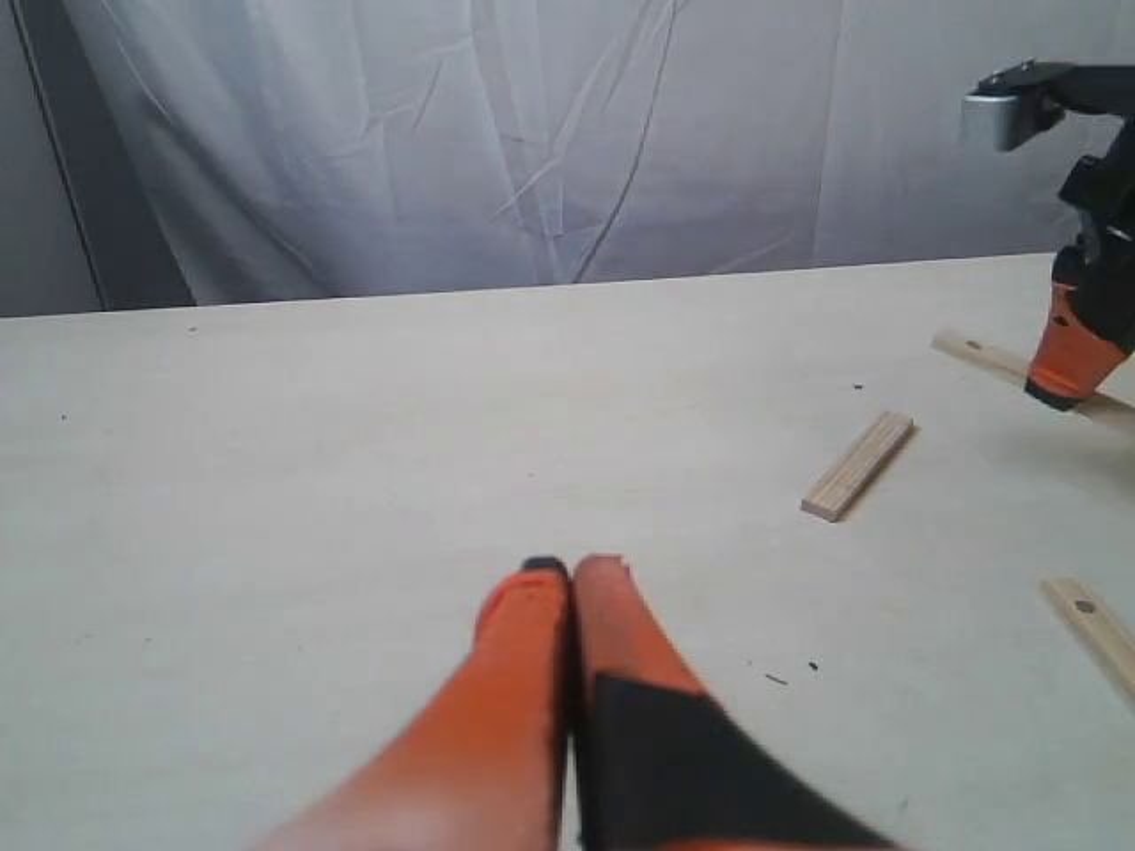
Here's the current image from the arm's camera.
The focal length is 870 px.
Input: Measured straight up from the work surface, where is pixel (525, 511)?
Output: 0 mm
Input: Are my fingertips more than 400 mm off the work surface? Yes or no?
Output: no
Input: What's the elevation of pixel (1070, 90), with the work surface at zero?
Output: 201 mm
